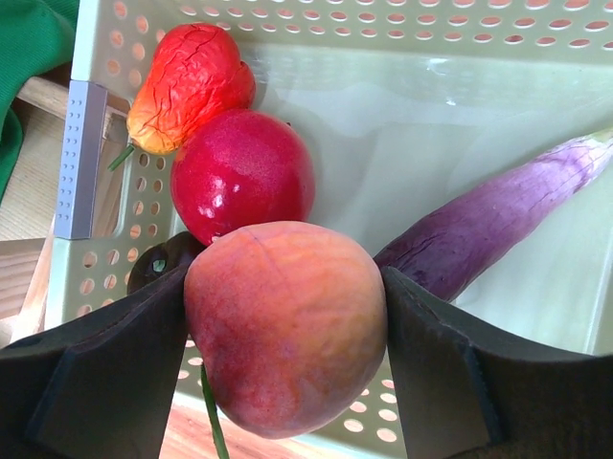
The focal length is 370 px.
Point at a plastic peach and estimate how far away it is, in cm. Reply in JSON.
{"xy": [288, 382], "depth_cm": 10.4}
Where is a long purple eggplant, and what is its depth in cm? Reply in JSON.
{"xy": [498, 225], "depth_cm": 17.9}
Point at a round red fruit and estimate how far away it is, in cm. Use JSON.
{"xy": [241, 172], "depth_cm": 17.5}
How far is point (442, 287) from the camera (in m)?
0.180
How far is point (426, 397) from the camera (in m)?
0.094
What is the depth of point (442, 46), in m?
0.206
